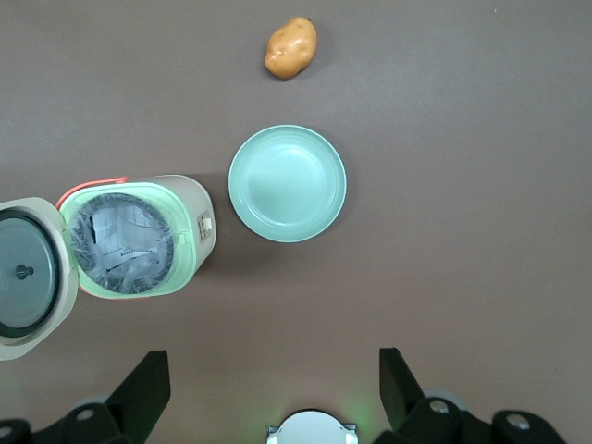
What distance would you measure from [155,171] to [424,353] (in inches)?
23.93

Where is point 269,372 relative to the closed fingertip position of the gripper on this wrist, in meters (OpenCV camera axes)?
(-0.051, 0.247, 0.557)

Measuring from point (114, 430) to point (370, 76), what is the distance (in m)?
0.590

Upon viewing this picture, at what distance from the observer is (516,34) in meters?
0.556

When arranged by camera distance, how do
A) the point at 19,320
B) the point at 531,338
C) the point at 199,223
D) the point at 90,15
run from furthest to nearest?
the point at 531,338, the point at 90,15, the point at 199,223, the point at 19,320

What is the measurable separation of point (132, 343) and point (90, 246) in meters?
0.327

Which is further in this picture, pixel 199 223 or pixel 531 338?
pixel 531 338

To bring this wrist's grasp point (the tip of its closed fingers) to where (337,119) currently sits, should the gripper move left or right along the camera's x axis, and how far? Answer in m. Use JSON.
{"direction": "right", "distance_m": 0.072}

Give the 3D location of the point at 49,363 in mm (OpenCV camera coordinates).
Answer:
(-516, 290, 727)

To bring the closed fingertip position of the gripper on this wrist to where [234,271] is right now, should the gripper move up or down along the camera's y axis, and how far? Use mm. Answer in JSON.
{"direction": "down", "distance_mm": 38}

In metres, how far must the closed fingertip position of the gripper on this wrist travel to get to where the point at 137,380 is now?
0.059

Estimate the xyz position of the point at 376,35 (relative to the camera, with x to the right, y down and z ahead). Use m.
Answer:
(0.121, -0.298, 0.564)

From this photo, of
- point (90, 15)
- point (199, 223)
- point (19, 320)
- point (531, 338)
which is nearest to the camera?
point (19, 320)

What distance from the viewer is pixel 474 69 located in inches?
22.43

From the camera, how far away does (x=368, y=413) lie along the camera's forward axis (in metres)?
0.727

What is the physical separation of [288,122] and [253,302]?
336 mm

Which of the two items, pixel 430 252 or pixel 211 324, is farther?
pixel 211 324

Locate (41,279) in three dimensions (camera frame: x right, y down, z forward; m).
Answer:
(-0.315, 0.070, 0.430)

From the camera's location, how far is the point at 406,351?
27.17 inches

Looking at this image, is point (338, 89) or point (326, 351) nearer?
point (338, 89)

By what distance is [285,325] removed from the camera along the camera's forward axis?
68.7 cm

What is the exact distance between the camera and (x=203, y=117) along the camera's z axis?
0.604 meters

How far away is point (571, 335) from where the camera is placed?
66.9 cm

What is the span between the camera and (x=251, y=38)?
0.572m

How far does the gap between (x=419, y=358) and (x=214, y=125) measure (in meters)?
0.581

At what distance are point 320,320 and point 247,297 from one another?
0.146 m

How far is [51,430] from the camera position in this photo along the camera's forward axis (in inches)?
3.62
